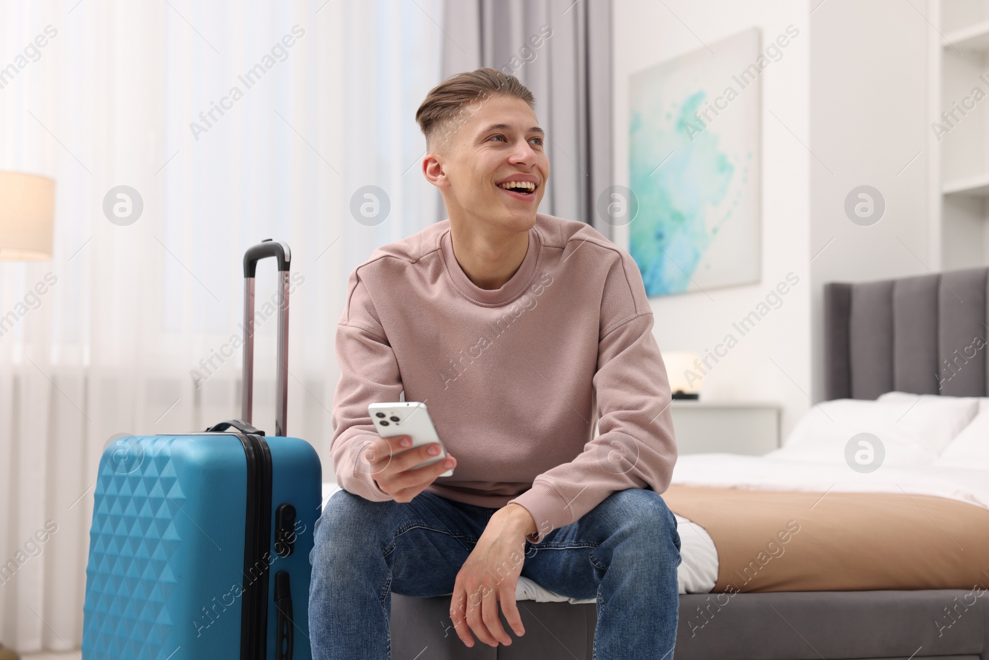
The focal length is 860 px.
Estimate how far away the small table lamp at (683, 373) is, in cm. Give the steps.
Edges: (683, 351), (683, 400)
True size ≈ 19.4 cm
Size in the image = 400 − 351 = 49 px
Depth = focal length × true size / size in the image = 860 × 19.4 / 49 = 340.5 cm
